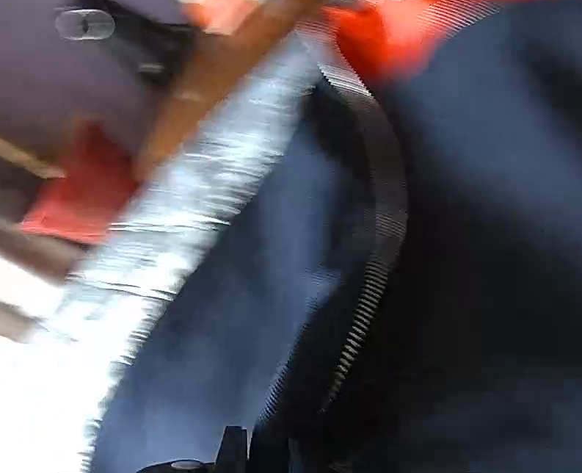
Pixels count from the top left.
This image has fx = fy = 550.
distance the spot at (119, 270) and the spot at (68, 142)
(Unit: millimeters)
Approx. 680mm.

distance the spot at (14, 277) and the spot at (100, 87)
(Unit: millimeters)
Approx. 466mm.

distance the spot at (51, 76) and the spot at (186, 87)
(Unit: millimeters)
Approx. 500mm.

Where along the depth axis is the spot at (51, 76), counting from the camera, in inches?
Approx. 43.8in.

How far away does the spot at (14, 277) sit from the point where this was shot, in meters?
Approx. 1.021m.

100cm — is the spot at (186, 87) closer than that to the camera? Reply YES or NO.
YES.

